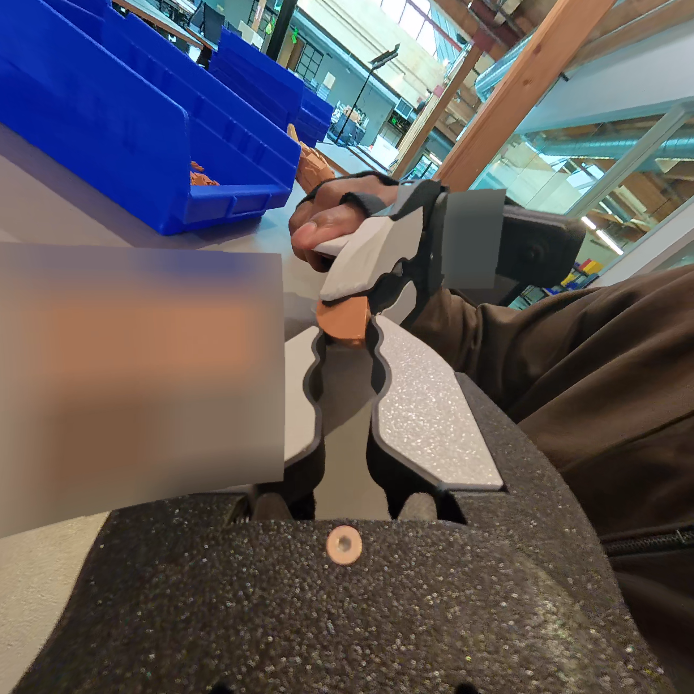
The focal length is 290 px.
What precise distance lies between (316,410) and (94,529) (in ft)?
0.35

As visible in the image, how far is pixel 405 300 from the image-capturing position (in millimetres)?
198

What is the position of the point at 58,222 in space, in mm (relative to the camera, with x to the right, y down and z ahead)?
(-202, -87, 204)

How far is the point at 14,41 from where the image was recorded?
0.20m

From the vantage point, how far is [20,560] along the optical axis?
0.10 metres

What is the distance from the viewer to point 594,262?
12.873ft

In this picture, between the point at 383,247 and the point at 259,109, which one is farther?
the point at 259,109

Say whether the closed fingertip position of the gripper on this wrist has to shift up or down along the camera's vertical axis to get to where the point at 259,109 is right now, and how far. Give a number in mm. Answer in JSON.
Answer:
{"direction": "up", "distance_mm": 664}

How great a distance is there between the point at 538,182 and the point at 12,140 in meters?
4.78

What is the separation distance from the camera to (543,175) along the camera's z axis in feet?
12.19

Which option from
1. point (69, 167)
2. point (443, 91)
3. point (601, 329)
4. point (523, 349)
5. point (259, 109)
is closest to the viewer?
point (69, 167)

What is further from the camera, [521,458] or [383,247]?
[383,247]

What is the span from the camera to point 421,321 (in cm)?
36.6

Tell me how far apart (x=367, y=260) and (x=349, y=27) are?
7.09 metres

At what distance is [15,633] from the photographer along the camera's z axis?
88 millimetres

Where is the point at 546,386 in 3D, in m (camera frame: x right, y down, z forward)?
(0.232, 0.046, 0.339)

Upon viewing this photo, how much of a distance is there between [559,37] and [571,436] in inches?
73.00

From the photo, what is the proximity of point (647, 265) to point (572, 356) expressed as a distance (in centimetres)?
214.7

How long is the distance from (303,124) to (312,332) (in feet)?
3.22

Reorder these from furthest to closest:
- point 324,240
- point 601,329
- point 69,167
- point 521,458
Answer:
1. point 601,329
2. point 69,167
3. point 324,240
4. point 521,458

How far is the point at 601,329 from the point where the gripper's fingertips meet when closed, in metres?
0.31

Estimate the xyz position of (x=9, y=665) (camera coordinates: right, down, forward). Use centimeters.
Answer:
(-9.7, 9.2, 8.4)

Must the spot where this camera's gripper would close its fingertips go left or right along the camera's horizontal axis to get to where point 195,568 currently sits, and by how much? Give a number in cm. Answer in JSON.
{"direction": "left", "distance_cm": 2.3}

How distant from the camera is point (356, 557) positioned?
49mm

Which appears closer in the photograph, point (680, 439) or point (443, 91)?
point (680, 439)

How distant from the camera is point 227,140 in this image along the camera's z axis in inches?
15.04

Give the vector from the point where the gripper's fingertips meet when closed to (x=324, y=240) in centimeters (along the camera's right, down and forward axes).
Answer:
(-1.2, -5.1, 2.0)
